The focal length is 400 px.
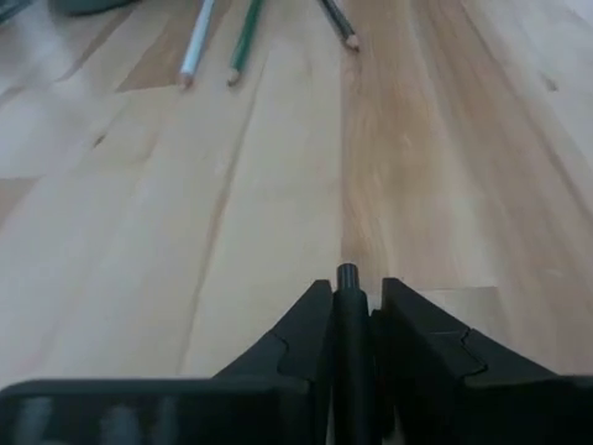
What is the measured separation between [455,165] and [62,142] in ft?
0.63

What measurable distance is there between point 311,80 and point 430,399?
0.589ft

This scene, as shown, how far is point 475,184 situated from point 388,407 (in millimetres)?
87

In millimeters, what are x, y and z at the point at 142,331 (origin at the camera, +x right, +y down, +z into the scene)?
(-46, 33, 122)

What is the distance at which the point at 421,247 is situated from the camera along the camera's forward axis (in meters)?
0.12

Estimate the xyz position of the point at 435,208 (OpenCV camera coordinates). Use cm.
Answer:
(4.8, -0.5, 13.5)

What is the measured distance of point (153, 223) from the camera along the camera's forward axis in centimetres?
15.5

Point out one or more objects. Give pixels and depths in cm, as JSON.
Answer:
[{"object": "black pen", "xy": [346, 291], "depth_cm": 10.0}]

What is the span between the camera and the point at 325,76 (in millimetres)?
213

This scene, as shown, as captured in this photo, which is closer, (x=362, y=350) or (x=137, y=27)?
(x=362, y=350)

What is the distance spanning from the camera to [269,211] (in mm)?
148

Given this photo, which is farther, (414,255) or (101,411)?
(414,255)

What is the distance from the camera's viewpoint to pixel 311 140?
175 mm

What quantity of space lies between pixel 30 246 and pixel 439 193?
0.508ft

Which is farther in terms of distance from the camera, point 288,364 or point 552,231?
point 552,231

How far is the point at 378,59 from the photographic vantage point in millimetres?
215

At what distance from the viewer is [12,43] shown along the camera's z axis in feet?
1.12

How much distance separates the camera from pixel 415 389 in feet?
0.24
